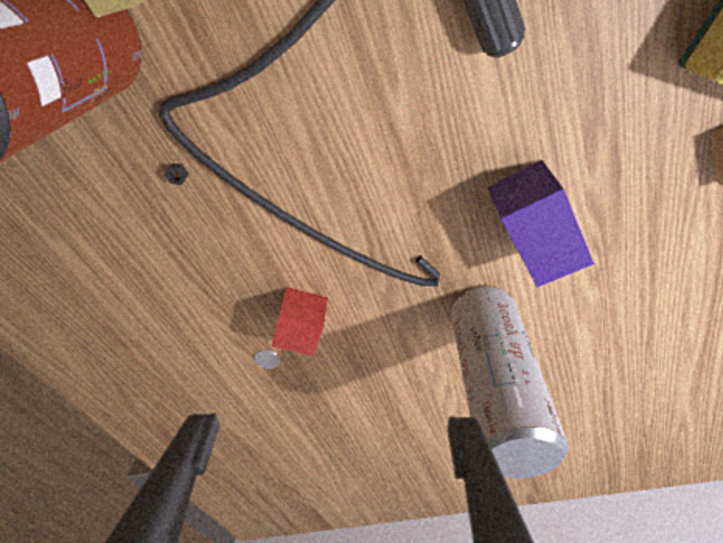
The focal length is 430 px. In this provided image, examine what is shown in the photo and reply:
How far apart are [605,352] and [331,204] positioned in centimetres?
28.4

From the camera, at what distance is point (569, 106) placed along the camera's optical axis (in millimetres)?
265

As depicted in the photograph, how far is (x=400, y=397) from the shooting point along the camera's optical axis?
1.460 ft

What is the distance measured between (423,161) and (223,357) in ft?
0.87

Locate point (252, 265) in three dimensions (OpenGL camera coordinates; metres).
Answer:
(-0.088, 0.005, -0.348)

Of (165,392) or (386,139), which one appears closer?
(386,139)

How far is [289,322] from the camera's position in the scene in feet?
1.10

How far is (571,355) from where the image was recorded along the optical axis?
0.40 meters

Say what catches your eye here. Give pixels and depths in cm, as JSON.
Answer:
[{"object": "can", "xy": [506, 383], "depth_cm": 27.3}, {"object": "cube", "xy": [300, 321], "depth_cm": 33.5}, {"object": "coin", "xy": [266, 358], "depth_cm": 41.3}, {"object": "nut", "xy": [173, 178], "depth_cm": 29.9}, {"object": "block", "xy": [541, 223], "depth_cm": 26.6}]

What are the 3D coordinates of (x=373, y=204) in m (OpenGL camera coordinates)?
(0.009, 0.048, -0.310)

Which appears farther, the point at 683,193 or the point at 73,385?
the point at 73,385

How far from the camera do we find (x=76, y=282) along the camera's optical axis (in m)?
0.36

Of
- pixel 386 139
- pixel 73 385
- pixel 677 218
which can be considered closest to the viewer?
pixel 386 139

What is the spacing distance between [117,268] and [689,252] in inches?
17.63

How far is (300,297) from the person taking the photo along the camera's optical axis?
1.164 ft

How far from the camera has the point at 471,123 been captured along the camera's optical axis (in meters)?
0.27

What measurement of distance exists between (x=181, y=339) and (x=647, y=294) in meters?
0.41

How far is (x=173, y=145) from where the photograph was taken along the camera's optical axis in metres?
0.29
